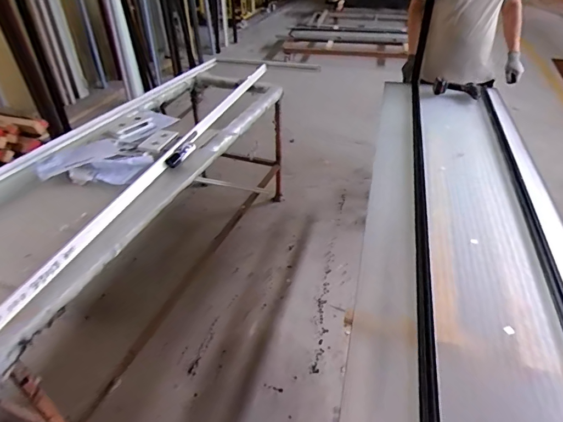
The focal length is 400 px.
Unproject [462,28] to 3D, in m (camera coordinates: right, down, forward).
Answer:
(1.007, -1.019, 2.205)

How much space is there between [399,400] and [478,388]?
0.17 m

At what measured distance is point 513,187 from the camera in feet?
4.52

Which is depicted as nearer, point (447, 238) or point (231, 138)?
point (447, 238)

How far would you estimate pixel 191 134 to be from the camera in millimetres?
1727

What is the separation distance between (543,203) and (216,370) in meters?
1.47

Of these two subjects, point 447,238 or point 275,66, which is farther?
point 275,66

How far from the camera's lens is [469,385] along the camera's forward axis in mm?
819

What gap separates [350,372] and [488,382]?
0.28 metres

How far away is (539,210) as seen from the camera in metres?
1.29

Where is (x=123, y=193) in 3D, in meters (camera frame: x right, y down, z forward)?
(-0.536, -0.060, 1.341)

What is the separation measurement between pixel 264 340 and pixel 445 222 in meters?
1.10

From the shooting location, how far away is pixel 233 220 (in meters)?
2.16

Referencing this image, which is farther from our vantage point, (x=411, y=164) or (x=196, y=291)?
(x=196, y=291)

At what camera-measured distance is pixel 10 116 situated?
1.93 metres

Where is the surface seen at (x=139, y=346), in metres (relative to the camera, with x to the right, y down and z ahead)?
(-0.581, 0.552, 1.616)

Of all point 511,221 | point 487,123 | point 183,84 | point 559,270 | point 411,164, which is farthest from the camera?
point 183,84

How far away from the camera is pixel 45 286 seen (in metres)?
1.02

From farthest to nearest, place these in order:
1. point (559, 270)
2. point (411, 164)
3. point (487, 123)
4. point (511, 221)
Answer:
point (487, 123)
point (411, 164)
point (511, 221)
point (559, 270)

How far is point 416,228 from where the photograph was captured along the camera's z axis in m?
1.19

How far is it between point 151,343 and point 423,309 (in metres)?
1.31

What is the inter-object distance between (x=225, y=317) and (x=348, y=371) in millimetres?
1239

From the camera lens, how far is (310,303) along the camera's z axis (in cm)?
210.3
